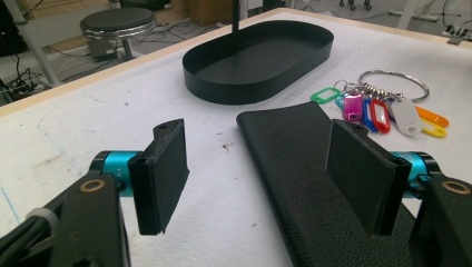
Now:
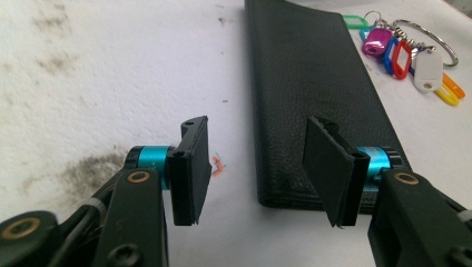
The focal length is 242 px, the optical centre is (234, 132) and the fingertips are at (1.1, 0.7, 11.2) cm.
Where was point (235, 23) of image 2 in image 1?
[236, 144]
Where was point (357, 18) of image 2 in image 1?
[329, 89]
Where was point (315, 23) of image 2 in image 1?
[295, 117]
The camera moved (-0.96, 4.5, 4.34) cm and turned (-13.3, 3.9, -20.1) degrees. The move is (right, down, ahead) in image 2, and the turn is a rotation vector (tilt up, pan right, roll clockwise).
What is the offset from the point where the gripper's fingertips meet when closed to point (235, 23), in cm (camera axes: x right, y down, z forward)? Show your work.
Same point in image 1: (236, 144)
Lens distortion: small
With the camera's turn undone = (236, 144) rotated by (13.3, -3.9, 20.1) degrees = (225, 85)
Disparity in y = 85 − 23 = 62 px
Pixels from centre = 85 − 132 = -47 px
Depth = (focal length × move down − pixels from centre × move ahead) ÷ disparity = (242 × 4.5 − (-47) × 4.34) ÷ 62 = (1089 − (-203.98)) ÷ 62 = 1292.98 ÷ 62 = 20.9 cm
Right of the camera = (x − centre x) × depth ÷ focal length = (235 − 234) × 20.9 ÷ 242 = 0.1 cm
Down from the camera = (y − centre y) × depth ÷ focal length = (23 − 132) × 20.9 ÷ 242 = -9.4 cm
Offset = (right, down, depth) − fingertips = (0.1, -9.4, 20.9) − (1.1, 0.7, 11.2) = (-1.0, -10.1, 9.7) cm
Between the fingers? no
